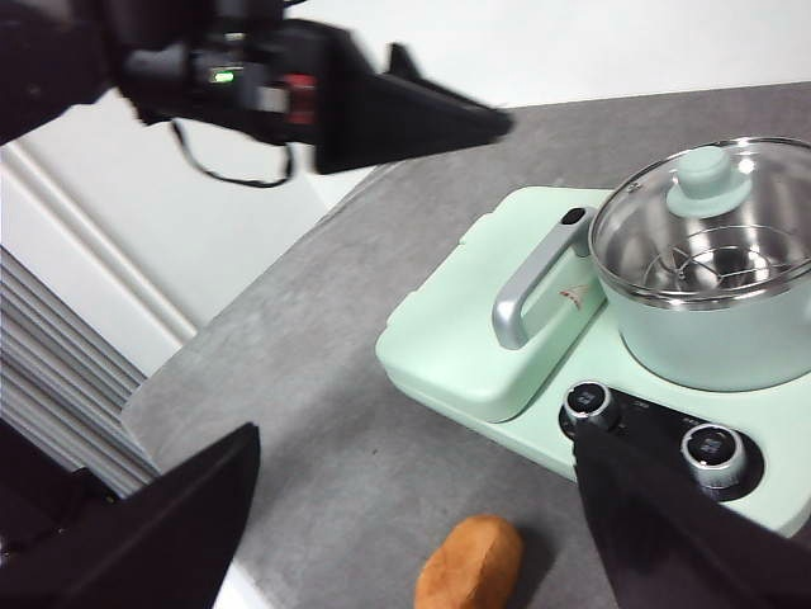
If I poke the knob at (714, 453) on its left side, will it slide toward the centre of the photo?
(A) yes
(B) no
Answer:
(B)
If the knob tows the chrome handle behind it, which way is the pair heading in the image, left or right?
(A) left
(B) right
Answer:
(B)
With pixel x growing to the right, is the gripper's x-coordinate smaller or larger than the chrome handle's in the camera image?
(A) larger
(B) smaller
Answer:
(B)
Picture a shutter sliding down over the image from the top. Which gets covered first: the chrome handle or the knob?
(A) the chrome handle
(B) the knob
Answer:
(A)
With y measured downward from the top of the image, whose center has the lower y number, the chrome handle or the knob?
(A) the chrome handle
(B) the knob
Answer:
(A)
